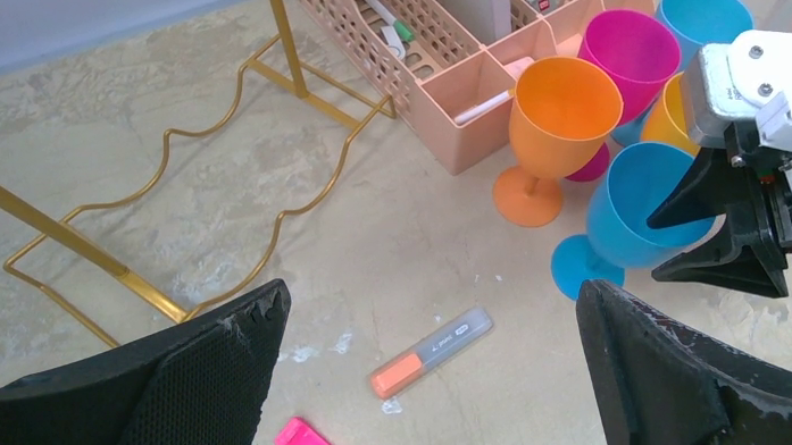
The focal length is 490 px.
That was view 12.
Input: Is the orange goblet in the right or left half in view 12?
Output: Right
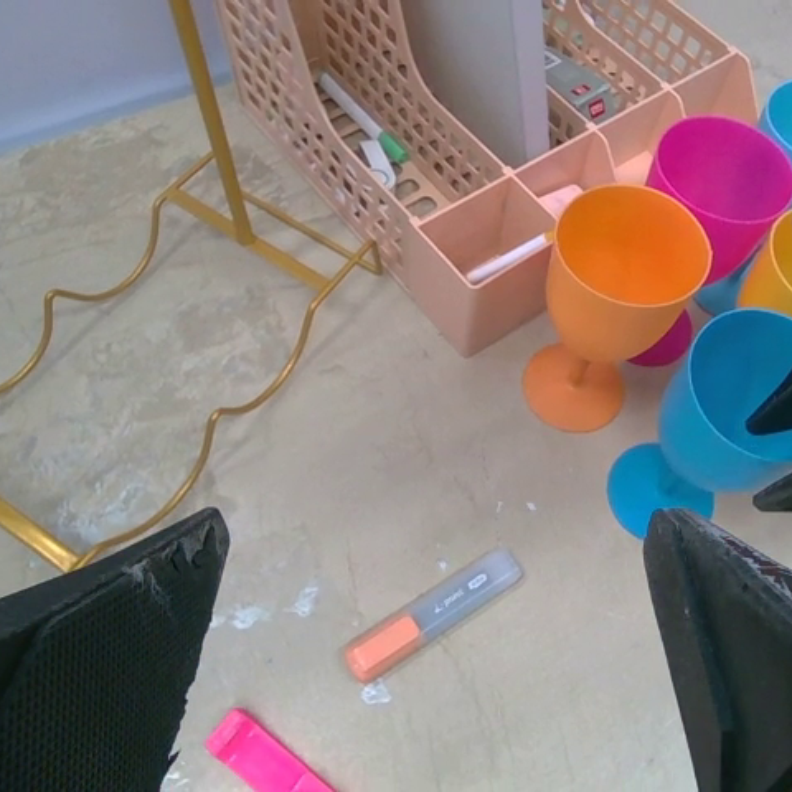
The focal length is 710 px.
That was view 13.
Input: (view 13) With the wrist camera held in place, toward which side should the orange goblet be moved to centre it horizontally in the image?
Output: Left
